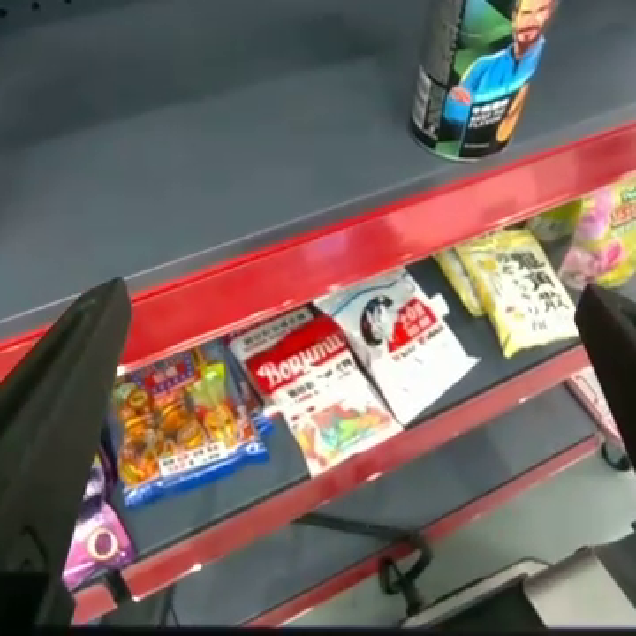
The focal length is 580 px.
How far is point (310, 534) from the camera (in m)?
1.010
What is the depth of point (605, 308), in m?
0.116
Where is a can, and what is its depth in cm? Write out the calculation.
Position in the image: (484, 43)
Edge pixels: (421, 63), (528, 85)
Size in the image = √((528 − 421)² + (85 − 63)²) = 109 px
Real size ≈ 6.2 cm
Depth = focal length × real size / size in the image = 580 × 6.2 / 109 = 33.0 cm
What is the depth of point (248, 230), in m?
0.320
